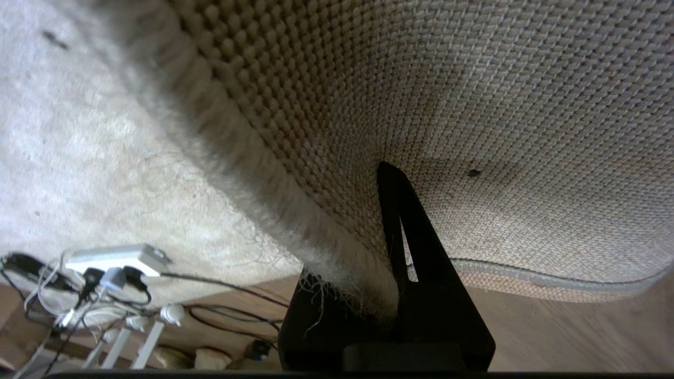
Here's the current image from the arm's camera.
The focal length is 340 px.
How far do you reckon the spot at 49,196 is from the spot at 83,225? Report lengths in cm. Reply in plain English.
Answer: The spot at 49,196 and the spot at 83,225 sit about 7.7 centimetres from each other.
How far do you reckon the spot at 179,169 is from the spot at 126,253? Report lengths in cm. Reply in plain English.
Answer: The spot at 179,169 and the spot at 126,253 sit about 27.5 centimetres from each other.
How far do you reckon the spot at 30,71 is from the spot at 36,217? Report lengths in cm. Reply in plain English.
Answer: The spot at 30,71 and the spot at 36,217 sit about 36.0 centimetres from each other.
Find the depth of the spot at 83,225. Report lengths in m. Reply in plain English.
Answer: The spot at 83,225 lies at roughly 0.549 metres from the camera.
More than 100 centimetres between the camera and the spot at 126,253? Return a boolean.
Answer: False
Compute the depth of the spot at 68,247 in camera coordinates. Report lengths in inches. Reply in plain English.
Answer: From the lens, the spot at 68,247 is about 25.0 inches away.
